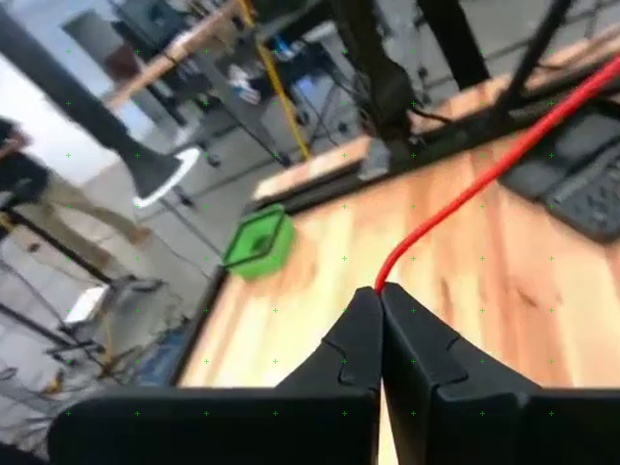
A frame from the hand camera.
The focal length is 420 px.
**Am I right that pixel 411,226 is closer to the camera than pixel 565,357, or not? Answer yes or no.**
No

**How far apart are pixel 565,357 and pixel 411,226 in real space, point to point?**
Straight line: 279 millimetres.

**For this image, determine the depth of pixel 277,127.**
The camera is 3332 millimetres from pixel 277,127.

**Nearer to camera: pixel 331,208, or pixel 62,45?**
I'd say pixel 331,208.

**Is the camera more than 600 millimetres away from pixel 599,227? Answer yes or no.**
No

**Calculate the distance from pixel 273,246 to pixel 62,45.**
About 4237 millimetres apart.

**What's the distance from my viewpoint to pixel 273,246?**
It's roughly 712 millimetres from the lens.

